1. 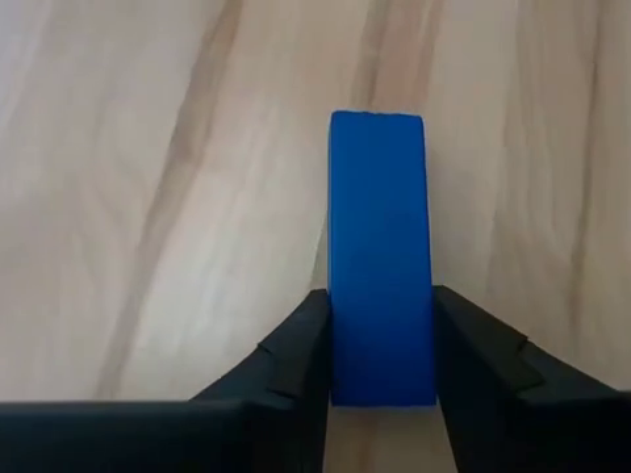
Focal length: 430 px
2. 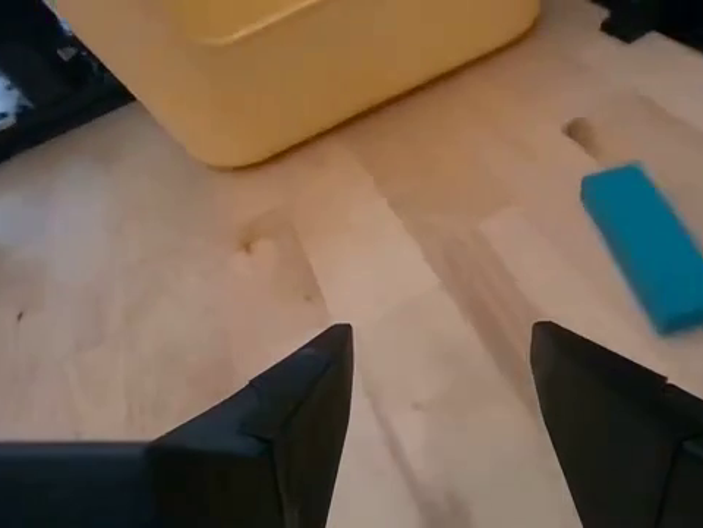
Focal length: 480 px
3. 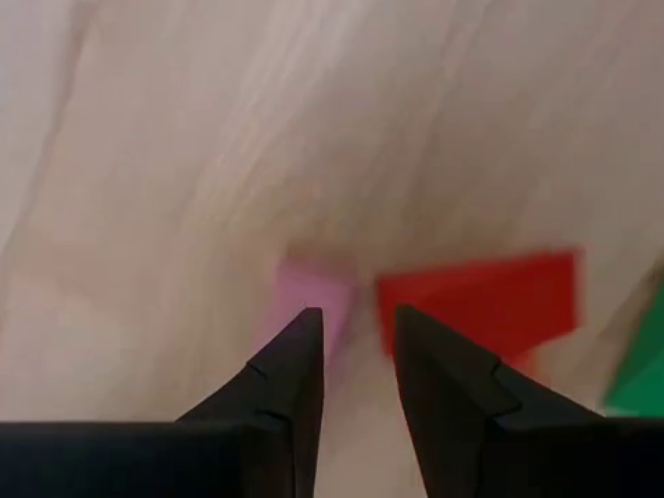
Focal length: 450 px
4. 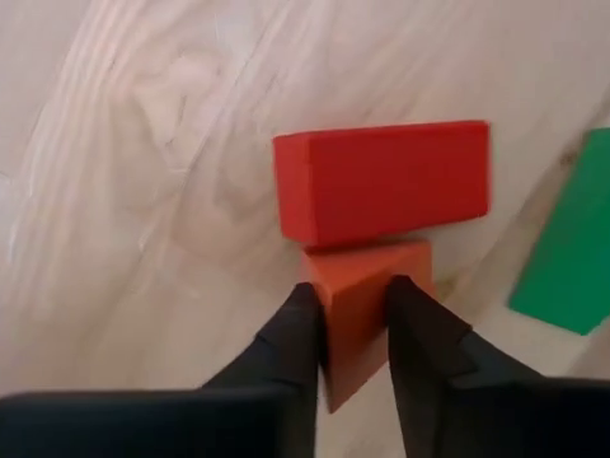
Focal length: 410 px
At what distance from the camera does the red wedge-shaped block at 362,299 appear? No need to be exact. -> 4 in.
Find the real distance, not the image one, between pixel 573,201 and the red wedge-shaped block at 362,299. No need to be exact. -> 3 in.
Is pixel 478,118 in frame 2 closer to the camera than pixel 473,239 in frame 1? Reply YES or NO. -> NO.
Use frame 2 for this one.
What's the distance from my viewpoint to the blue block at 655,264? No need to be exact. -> 6 in.
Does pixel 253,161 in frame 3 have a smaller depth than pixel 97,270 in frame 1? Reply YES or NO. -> NO.
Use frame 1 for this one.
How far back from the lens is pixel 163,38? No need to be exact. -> 4 in.
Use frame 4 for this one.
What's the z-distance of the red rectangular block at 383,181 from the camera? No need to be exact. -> 4 in.
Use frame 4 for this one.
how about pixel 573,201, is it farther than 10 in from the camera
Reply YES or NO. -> NO.
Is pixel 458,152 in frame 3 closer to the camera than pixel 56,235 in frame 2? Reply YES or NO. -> YES.
